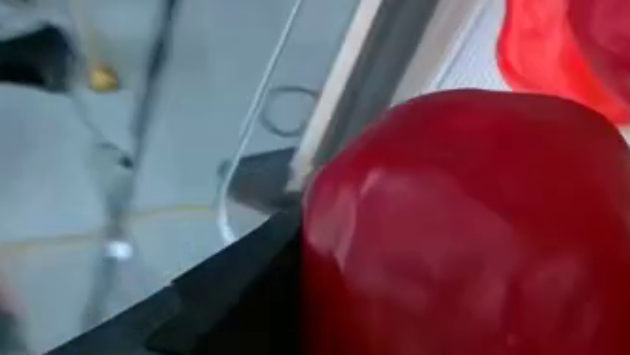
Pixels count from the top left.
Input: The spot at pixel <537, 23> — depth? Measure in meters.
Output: 0.21
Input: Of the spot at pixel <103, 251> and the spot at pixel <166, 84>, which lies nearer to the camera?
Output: spot at pixel <166, 84>
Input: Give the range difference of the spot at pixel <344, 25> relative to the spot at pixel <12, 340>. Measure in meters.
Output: -2.91
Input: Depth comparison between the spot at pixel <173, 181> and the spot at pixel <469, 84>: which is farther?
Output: spot at pixel <173, 181>
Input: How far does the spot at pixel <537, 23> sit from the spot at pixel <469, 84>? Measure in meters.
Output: 0.09
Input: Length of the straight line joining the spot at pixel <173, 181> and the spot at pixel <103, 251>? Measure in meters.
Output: 0.58
